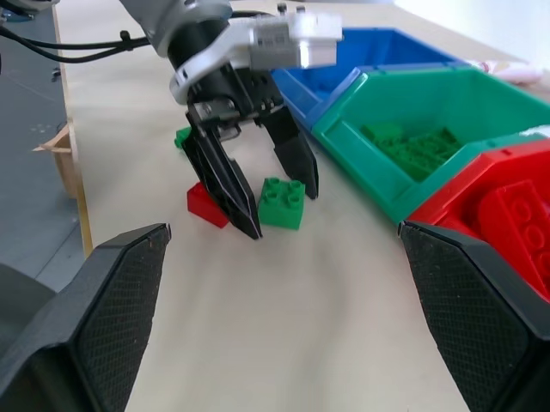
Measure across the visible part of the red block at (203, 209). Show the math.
Real size ≈ 3.1 cm
Opposite edges: (189, 189), (216, 226)
Apparent size = √((216 - 189)² + (226 - 189)²) = 46 px
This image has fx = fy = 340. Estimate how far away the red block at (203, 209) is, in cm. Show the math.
Depth = focal length × real size / apparent size = 340 × 3.1 / 46 = 22.9 cm
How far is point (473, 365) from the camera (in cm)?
6.9
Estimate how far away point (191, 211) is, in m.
0.243
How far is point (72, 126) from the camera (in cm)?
31.6
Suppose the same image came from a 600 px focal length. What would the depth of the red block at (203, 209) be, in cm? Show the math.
Depth = focal length × real size / apparent size = 600 × 3.1 / 46 = 40.4 cm
